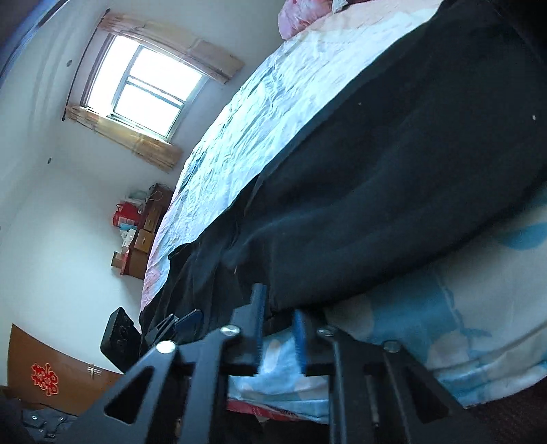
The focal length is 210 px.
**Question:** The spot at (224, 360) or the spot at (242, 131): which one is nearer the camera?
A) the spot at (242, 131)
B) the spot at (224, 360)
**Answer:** B) the spot at (224, 360)

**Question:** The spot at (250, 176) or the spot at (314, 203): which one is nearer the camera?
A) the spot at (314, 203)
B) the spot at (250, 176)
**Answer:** A) the spot at (314, 203)

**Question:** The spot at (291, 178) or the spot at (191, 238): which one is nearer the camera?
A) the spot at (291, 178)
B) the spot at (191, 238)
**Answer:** A) the spot at (291, 178)

